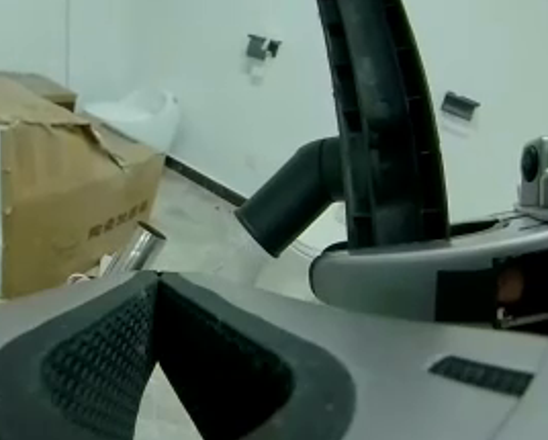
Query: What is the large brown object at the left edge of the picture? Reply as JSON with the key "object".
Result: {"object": "cardboard box"}
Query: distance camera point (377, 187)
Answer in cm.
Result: The camera is 16 centimetres from point (377, 187).
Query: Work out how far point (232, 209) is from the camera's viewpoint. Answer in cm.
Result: I'd say 205 centimetres.
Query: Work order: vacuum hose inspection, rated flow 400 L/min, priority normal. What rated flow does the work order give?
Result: The work order gives a rated flow of 400 L/min.
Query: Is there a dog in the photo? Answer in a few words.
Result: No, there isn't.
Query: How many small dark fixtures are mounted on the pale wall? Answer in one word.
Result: Two
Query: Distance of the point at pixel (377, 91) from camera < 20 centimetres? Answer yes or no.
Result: yes
